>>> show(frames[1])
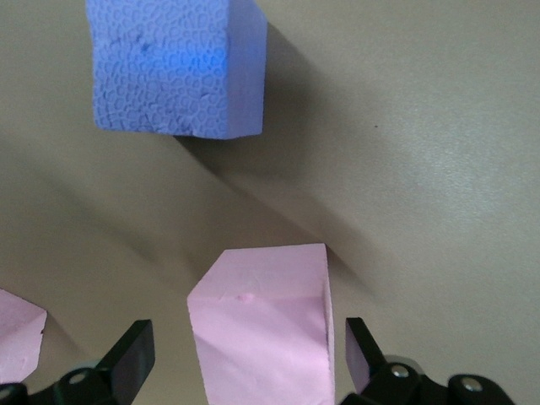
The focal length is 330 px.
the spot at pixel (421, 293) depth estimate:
18.1 centimetres
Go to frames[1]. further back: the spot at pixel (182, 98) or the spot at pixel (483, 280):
the spot at pixel (483, 280)
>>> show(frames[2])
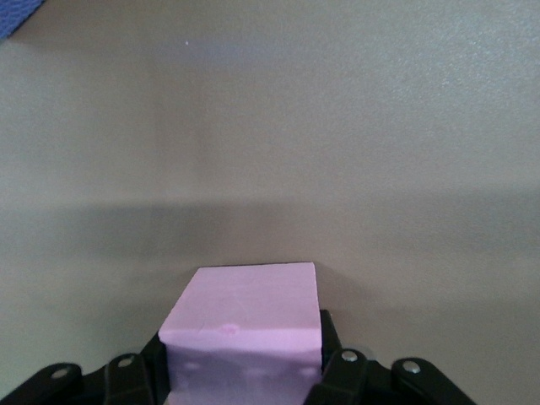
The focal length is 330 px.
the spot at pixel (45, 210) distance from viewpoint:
18.8 centimetres
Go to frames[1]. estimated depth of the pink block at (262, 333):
13.4 centimetres
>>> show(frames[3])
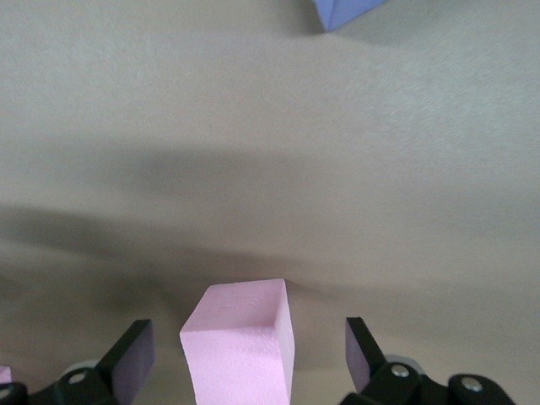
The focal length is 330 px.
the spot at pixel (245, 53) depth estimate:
21.1 centimetres
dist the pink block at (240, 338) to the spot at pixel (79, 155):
17.8 centimetres
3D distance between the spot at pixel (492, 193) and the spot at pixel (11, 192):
35.2 centimetres
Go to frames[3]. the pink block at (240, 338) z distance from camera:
18.3 centimetres
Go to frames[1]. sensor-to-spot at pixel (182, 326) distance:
21.9 centimetres
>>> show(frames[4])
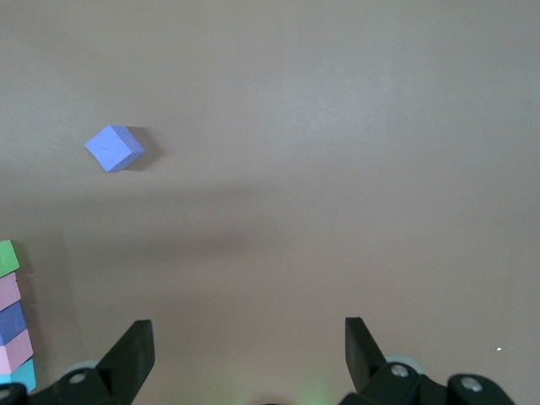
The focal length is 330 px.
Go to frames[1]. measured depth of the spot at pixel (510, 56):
14.7 centimetres
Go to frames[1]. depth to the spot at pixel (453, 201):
16.7 centimetres
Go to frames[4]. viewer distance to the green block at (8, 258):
63.6 centimetres
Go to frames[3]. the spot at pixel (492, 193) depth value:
21.3 centimetres
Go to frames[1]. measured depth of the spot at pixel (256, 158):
18.1 centimetres
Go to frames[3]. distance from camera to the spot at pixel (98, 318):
27.0 centimetres
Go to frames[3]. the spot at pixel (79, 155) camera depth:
24.1 centimetres
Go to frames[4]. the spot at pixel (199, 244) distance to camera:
64.5 centimetres
